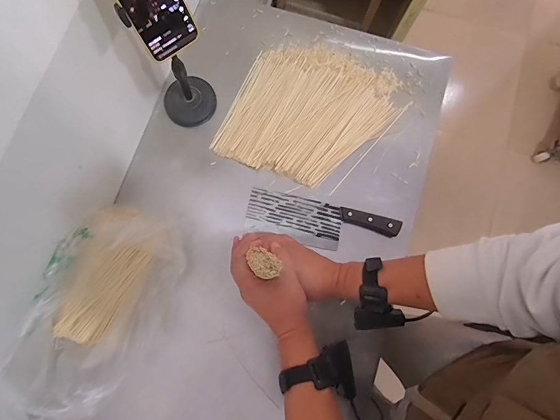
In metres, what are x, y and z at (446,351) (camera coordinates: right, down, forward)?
(0.293, 0.252, 0.651)

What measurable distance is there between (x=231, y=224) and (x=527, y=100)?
1.752 m

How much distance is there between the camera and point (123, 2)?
1.349 ft

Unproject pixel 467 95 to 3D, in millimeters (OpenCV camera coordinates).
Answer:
(904, -560, 1792)

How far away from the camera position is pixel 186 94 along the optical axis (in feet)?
2.350

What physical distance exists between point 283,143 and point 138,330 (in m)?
0.452

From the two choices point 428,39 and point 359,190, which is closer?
point 359,190

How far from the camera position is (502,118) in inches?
69.14

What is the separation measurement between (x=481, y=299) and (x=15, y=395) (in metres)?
0.614

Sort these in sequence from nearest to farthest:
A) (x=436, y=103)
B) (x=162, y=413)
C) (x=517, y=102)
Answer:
(x=162, y=413)
(x=436, y=103)
(x=517, y=102)

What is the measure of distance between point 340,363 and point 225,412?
269 mm

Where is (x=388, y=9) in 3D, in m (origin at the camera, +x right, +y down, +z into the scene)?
(0.569, -1.068, 1.912)

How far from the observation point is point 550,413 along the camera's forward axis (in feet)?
0.839

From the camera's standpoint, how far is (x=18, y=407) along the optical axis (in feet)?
1.454

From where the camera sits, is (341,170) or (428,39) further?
(428,39)

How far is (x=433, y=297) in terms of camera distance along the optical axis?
0.453m

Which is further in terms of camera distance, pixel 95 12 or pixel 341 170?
pixel 341 170

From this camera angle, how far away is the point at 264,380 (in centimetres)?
65.0

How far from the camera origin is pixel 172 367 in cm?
62.9

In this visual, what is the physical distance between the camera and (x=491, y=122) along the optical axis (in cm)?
174.4

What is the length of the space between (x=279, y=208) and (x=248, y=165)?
0.112m

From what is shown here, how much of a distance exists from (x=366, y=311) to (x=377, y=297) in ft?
0.167

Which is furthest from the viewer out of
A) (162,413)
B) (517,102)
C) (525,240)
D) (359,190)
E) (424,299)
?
(517,102)
